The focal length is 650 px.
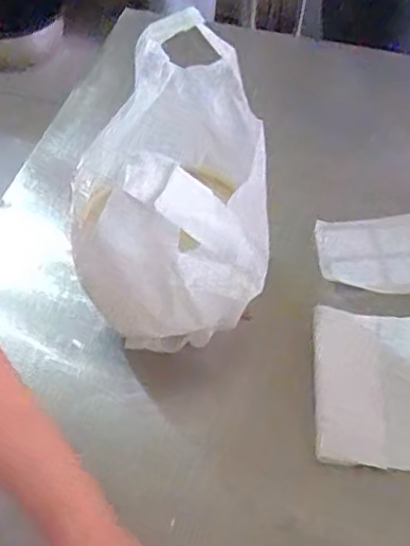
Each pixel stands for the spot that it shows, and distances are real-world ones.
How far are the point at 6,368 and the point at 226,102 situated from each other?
303mm

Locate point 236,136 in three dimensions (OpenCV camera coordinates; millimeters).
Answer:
(26, -119, 561)

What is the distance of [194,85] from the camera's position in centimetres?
54.8

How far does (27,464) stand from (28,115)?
5.787 feet

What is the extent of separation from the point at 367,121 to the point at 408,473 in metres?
0.53

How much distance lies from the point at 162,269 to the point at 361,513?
0.26m

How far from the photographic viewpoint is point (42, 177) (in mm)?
718

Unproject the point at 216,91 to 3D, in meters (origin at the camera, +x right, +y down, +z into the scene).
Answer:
(0.009, -0.154, 0.546)

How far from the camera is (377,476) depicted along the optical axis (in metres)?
0.54

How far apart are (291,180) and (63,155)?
397mm

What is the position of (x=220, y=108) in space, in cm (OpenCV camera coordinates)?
(1.3, -14.1, 55.3)

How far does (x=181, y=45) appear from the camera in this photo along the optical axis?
0.51 meters

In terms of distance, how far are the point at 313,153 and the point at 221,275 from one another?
1.708ft

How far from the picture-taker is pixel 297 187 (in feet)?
3.26

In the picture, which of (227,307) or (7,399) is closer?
(7,399)

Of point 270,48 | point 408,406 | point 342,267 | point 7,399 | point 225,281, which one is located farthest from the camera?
point 270,48

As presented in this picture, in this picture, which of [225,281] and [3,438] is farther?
[225,281]

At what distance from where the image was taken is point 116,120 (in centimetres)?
52.4

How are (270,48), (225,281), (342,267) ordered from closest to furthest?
(225,281), (342,267), (270,48)

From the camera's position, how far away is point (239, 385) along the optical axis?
1.931 feet

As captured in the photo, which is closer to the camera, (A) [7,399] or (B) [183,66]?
(A) [7,399]

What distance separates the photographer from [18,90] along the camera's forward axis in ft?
6.42

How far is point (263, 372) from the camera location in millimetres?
590
